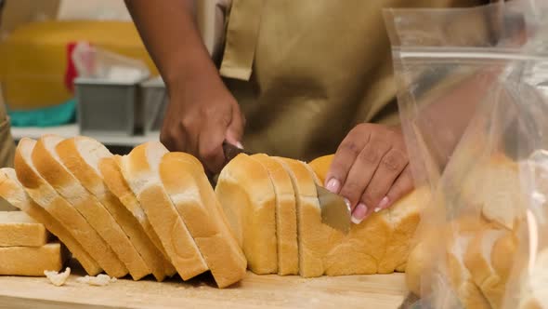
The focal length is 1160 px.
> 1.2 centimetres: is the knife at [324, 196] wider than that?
yes
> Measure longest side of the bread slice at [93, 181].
13.3 centimetres
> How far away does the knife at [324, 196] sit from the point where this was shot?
92.1 centimetres
